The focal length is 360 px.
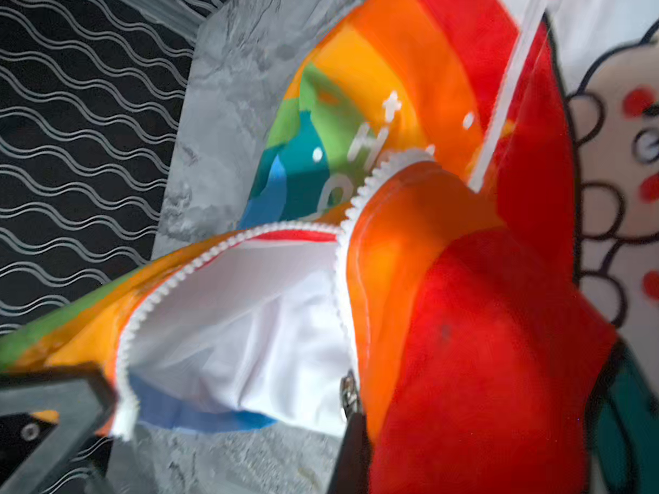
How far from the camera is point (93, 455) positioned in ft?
2.125

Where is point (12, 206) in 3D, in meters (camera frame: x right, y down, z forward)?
(-0.442, -0.056, 0.568)

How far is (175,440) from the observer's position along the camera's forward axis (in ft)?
1.543

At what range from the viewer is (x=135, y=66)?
663mm

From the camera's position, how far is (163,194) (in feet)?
2.301

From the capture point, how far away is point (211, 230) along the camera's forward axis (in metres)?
0.494

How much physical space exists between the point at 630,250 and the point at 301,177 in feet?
0.607

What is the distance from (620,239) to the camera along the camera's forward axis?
0.458 ft

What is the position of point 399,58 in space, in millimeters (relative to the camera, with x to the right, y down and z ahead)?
(45, -110, 217)

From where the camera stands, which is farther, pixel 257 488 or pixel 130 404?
pixel 257 488

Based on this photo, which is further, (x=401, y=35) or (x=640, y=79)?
(x=401, y=35)

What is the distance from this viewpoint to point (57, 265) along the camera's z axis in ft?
1.986

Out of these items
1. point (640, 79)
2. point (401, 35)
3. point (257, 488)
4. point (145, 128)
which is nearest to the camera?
point (640, 79)

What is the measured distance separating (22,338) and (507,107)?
24.4 centimetres

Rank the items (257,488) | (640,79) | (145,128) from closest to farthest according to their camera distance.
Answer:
1. (640,79)
2. (257,488)
3. (145,128)

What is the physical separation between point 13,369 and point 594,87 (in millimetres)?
267

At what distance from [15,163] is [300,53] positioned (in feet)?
1.468

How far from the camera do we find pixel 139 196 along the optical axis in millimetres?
676

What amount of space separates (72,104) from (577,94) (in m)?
0.699

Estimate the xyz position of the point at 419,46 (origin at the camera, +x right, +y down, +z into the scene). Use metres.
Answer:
(0.056, -0.116, 0.211)

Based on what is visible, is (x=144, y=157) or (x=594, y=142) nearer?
(x=594, y=142)

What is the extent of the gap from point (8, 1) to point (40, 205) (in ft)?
0.896

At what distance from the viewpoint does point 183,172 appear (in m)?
0.596
